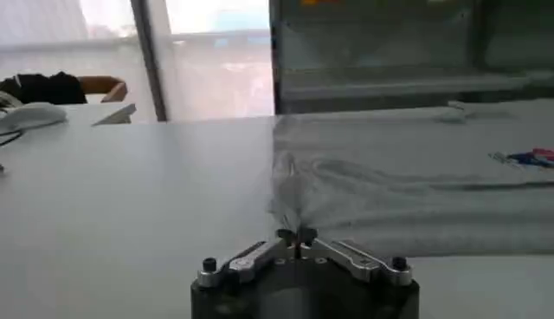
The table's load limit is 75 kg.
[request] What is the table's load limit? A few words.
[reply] 75 kg
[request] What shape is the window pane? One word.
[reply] Rectangular
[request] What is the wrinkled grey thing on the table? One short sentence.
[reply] It is a piece of cloth, possibly a shirt.
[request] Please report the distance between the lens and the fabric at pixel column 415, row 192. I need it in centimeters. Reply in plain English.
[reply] Maybe 26 centimetres.
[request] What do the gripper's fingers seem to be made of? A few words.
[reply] Silver-coloured metal
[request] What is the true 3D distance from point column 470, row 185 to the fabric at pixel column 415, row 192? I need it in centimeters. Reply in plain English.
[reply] About 6 centimetres apart.
